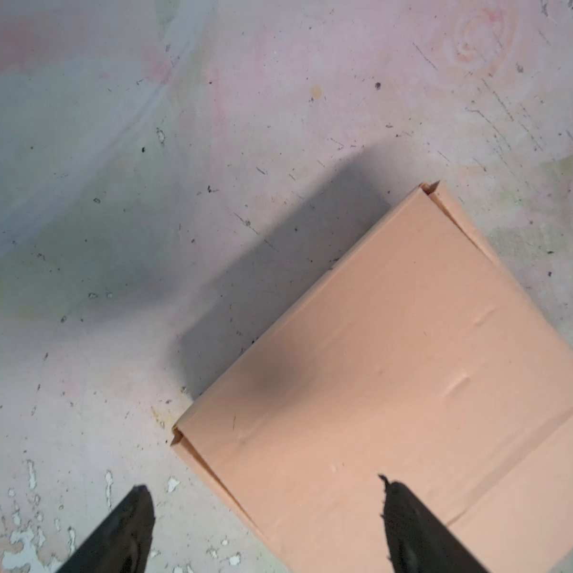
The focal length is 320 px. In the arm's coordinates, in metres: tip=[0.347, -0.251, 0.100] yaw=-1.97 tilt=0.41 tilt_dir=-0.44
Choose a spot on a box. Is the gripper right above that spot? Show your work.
Box: at (413, 376)
Spot straight below the gripper: (266, 432)
Offset right in the picture ≈ 0.059 m
Offset up in the picture ≈ 0.022 m
Picture right, in the arm's axes = (cos(yaw), sin(yaw)) = (cos(-1.97), sin(-1.97)) = (-0.389, -0.921)
Picture up, in the arm's axes = (-sin(yaw), cos(yaw)) = (0.921, -0.389)
Move = offset right × picture right + offset up × picture up = 0.059 × (-0.389, -0.921) + 0.022 × (0.921, -0.389) = (-0.003, -0.063) m
Goal = tip + move = (0.347, -0.251) + (-0.003, -0.063) = (0.344, -0.314) m
Distance to move = √((-0.003)² + (-0.063)²) = 0.063 m
Lined up (within 0.02 m)? 0.063 ≥ 0.02, so no
